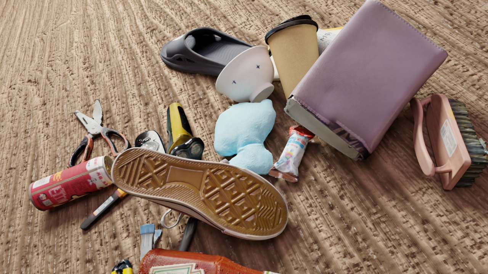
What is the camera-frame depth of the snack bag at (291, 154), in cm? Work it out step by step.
Edge pixels: (302, 126), (282, 178)
Actual span across the line of sight ≈ 8.7 cm
Apparent span = √((302 − 282)² + (178 − 126)²) = 56 px
Focal length ≈ 350 px
Depth = focal length × actual span / apparent span = 350 × 8.7 / 56 = 54.4 cm
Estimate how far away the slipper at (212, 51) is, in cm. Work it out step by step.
Edge pixels: (160, 56), (253, 45)
Actual span across the line of sight ≈ 19.8 cm
Apparent span = √((253 − 160)² + (56 − 45)²) = 94 px
Depth = focal length × actual span / apparent span = 350 × 19.8 / 94 = 73.7 cm
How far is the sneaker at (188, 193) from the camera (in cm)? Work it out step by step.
Edge pixels: (119, 154), (287, 224)
Actual span across the line of sight ≈ 25.3 cm
Apparent span = √((287 − 119)² + (224 − 154)²) = 182 px
Depth = focal length × actual span / apparent span = 350 × 25.3 / 182 = 48.7 cm
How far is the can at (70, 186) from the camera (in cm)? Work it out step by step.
Edge pixels: (29, 197), (112, 164)
Actual span across the line of sight ≈ 15.2 cm
Apparent span = √((112 − 29)² + (197 − 164)²) = 89 px
Depth = focal length × actual span / apparent span = 350 × 15.2 / 89 = 59.8 cm
